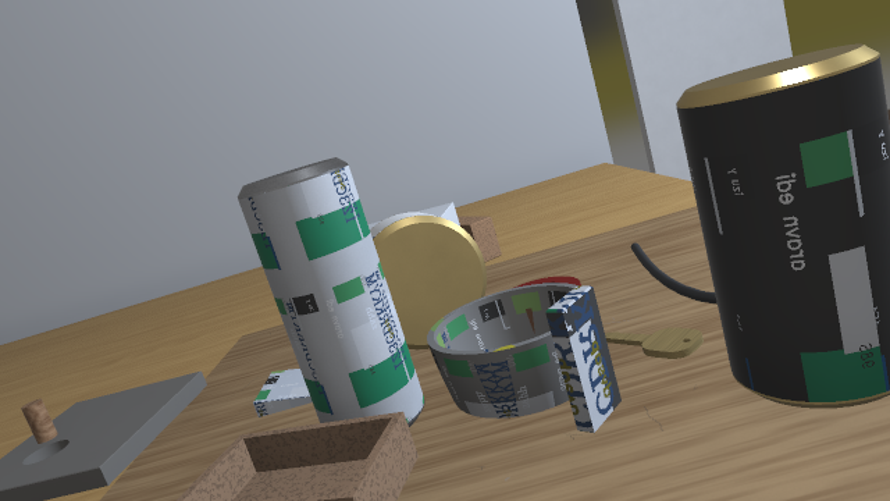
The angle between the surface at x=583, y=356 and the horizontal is 90 deg.
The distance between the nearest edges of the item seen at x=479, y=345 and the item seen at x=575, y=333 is 1.1 cm.
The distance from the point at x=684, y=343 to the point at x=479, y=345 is 10.9 cm.
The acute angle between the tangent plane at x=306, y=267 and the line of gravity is 0 deg.
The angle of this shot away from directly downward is 78 deg.
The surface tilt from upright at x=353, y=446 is 0 deg.
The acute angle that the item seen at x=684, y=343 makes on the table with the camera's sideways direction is 48 deg.
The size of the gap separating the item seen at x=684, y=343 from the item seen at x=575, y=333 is 4.1 cm.
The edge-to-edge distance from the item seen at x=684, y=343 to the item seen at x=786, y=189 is 2.4 cm.
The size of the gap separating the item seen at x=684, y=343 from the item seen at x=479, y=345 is 1.0 cm.
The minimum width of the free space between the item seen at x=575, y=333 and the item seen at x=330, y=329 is 8.3 cm.
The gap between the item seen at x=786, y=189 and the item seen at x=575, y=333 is 4.6 cm.
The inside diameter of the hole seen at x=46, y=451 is 2.6 cm.
